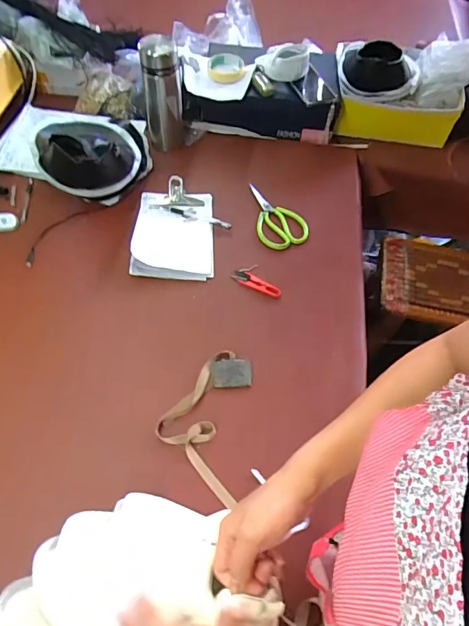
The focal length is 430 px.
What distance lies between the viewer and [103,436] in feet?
2.331

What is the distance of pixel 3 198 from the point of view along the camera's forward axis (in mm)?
890

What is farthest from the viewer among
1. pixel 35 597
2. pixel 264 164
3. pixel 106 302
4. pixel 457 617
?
pixel 264 164

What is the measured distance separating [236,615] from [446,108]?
102.9 centimetres

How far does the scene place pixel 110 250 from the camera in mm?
876

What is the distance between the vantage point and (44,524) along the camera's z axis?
0.655 meters

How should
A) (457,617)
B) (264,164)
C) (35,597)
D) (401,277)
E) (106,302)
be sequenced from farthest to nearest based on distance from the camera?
(401,277), (264,164), (106,302), (35,597), (457,617)

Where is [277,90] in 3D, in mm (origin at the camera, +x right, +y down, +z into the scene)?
(97, -497, 954)

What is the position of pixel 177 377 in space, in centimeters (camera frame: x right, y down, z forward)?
(-9.6, 10.9, 72.7)

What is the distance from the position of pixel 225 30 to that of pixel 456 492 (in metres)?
1.234

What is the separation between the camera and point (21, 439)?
68.4 cm

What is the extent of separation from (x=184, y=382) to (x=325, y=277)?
0.335 m

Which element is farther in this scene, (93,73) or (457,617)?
(93,73)

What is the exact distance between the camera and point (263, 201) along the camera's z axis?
90.8 cm

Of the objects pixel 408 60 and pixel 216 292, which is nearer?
pixel 216 292

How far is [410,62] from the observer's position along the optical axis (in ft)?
3.203

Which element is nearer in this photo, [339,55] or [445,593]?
[445,593]

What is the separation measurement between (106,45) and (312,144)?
24.11 inches

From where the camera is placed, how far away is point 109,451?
2.321ft

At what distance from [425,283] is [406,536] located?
89.7cm

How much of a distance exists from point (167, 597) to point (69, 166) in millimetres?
707

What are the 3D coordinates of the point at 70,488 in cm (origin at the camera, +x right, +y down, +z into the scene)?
(-26.2, 28.0, 68.1)

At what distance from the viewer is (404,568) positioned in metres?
0.252
